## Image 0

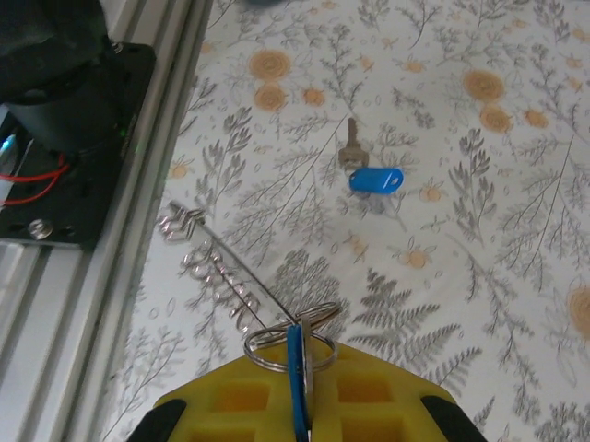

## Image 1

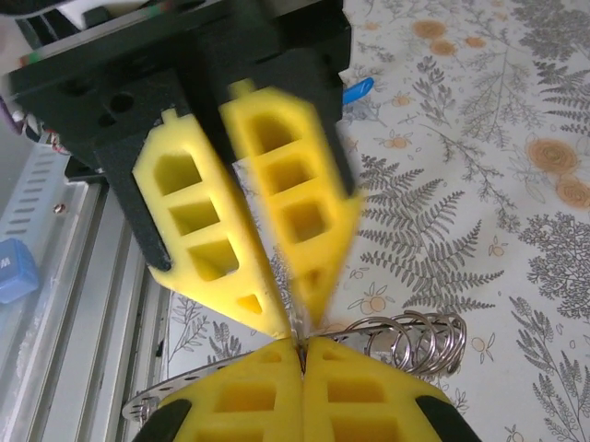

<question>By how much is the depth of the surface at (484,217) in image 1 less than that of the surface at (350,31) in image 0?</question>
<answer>85 millimeters</answer>
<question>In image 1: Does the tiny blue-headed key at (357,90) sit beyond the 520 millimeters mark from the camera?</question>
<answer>no</answer>
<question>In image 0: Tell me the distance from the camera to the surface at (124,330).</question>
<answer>234 millimeters</answer>
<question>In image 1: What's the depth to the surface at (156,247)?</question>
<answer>90 millimeters</answer>
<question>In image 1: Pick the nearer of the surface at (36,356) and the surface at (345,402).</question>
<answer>the surface at (345,402)</answer>
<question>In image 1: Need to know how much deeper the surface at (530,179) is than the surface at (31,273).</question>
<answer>39 millimeters</answer>
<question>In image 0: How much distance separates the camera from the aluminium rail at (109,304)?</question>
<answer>241 millimeters</answer>
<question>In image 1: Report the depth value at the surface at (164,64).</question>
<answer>95 millimeters</answer>
